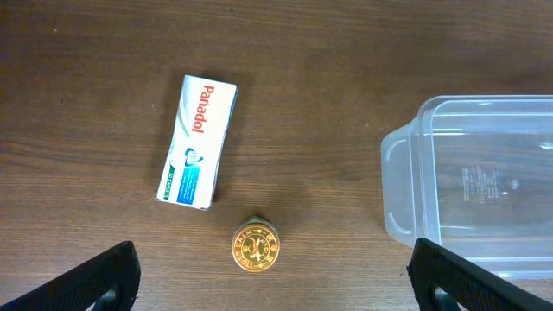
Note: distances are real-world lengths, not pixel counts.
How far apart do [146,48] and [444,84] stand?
33.3 centimetres

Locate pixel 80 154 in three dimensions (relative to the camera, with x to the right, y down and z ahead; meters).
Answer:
(-0.199, -0.002, 0.281)

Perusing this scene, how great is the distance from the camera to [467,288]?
2.68 inches

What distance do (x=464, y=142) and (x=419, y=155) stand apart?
0.142 m

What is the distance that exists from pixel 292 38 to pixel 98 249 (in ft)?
0.972

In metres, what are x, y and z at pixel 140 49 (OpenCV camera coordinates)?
(-0.147, -0.114, 0.299)

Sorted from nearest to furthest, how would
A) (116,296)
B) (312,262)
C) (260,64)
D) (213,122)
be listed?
(116,296)
(213,122)
(312,262)
(260,64)

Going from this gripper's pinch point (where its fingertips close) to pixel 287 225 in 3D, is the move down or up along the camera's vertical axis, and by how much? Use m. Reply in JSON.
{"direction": "down", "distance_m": 0.037}

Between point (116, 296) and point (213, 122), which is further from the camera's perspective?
point (213, 122)

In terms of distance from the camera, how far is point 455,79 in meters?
0.319

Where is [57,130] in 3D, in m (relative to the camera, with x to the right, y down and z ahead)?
(-0.224, -0.026, 0.282)

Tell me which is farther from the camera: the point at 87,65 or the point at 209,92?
the point at 87,65

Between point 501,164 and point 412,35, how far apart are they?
0.176 metres

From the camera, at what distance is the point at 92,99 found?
0.289 m

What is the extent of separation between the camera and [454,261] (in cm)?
7.5

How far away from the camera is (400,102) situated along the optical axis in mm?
311

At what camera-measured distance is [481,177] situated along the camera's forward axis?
0.306 m

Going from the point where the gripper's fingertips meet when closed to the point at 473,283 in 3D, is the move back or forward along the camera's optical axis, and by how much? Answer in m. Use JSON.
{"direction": "back", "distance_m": 0.029}

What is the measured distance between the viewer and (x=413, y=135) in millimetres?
224

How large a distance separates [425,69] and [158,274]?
1.180 ft

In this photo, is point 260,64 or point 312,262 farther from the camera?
point 260,64

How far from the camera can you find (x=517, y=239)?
11.83 inches

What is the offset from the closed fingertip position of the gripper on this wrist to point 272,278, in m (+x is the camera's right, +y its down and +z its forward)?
(-0.004, 0.088, 0.184)

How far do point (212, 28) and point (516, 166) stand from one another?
372 millimetres

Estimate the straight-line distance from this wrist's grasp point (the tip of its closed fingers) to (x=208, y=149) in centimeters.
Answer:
17.9

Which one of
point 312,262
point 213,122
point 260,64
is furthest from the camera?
point 260,64

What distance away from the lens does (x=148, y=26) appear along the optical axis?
303 millimetres
